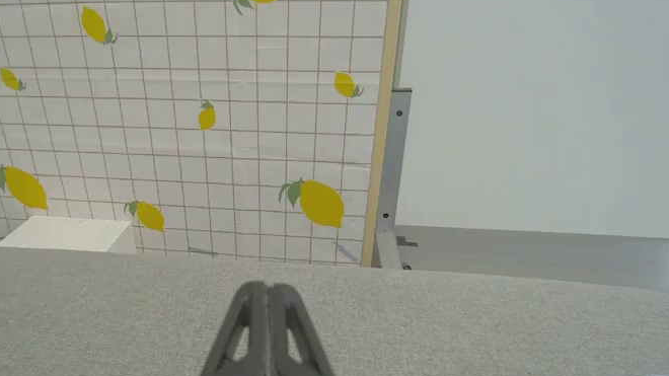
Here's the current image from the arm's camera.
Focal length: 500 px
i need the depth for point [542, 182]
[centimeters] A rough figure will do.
about 110 centimeters
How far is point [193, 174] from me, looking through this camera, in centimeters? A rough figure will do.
about 92 centimeters
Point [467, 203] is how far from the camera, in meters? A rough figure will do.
about 1.11 meters
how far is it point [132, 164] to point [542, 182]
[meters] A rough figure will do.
about 0.81 meters
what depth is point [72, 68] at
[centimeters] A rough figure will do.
about 84 centimeters
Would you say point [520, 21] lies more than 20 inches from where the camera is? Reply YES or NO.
YES
